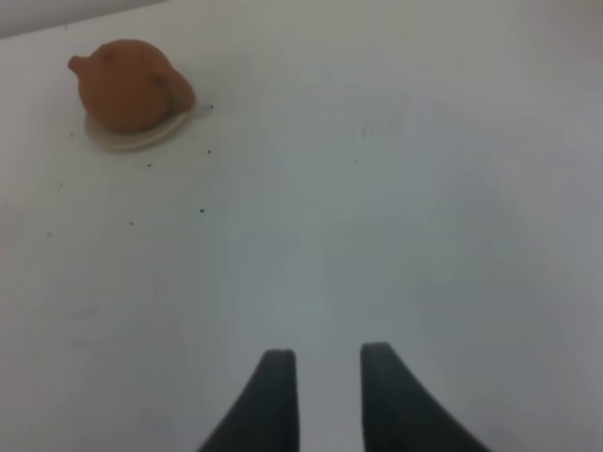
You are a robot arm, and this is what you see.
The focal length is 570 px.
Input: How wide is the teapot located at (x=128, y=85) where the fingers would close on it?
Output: 0.086m
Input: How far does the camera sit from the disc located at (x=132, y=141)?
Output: 0.542m
